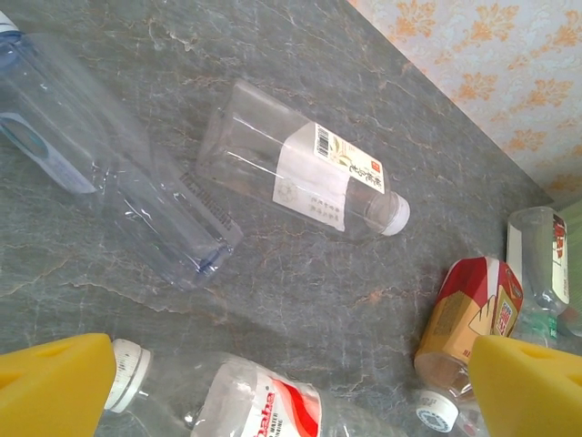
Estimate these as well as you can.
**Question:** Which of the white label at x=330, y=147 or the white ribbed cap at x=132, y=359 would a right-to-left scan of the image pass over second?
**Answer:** the white ribbed cap

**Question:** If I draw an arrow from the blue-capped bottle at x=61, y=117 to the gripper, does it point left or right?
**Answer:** right

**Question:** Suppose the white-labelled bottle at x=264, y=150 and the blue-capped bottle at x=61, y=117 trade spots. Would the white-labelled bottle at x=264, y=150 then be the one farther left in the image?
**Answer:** yes

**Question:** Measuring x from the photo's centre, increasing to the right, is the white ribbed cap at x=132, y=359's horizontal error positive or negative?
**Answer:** negative

